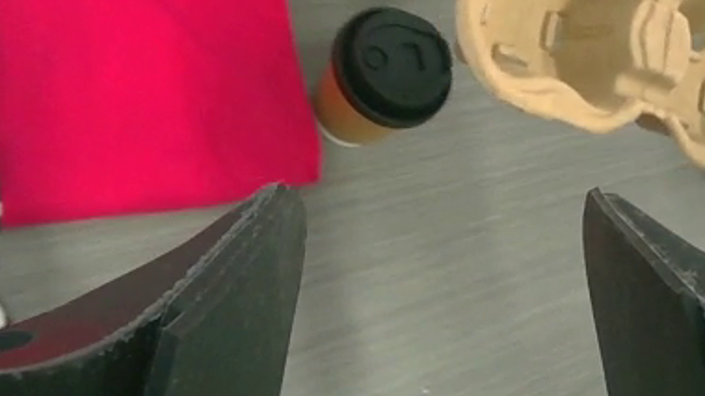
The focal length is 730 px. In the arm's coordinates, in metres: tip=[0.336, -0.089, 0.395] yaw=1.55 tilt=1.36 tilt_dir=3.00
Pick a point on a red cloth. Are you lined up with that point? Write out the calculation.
Red cloth: pixel (134, 80)
Going straight down, the gripper lands at: (149, 374)
Offset right in the picture ≈ -0.044 m
Offset up in the picture ≈ 0.179 m
Picture right, in the arm's axes = (cos(yaw), sin(yaw)) = (cos(1.55), sin(1.55)) = (0.021, 1.000)
Picture up, in the arm's axes = (-sin(yaw), cos(yaw)) = (-1.000, 0.021)
Move = offset right * picture right + offset up * picture up = -0.044 * (0.021, 1.000) + 0.179 * (-1.000, 0.021) = (-0.180, -0.040) m
New position = tip + move = (0.336, -0.089) + (-0.180, -0.040) = (0.156, -0.129) m
Length of the move = sqrt((-0.180)^2 + (-0.040)^2) = 0.184 m
Lined up (within 0.02 m)? 0.184 >= 0.02, so no
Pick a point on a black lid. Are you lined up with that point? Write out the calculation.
Black lid: pixel (391, 58)
Going straight down, the gripper lands at: (149, 374)
Offset right in the picture ≈ 0.107 m
Offset up in the picture ≈ 0.197 m
Picture right, in the arm's axes = (cos(yaw), sin(yaw)) = (cos(1.55), sin(1.55)) = (0.021, 1.000)
Picture up, in the arm's axes = (-sin(yaw), cos(yaw)) = (-1.000, 0.021)
Move = offset right * picture right + offset up * picture up = 0.107 * (0.021, 1.000) + 0.197 * (-1.000, 0.021) = (-0.195, 0.111) m
New position = tip + move = (0.336, -0.089) + (-0.195, 0.111) = (0.141, 0.022) m
Length of the move = sqrt((-0.195)^2 + 0.111^2) = 0.224 m
Lined up (within 0.02 m)? 0.224 >= 0.02, so no
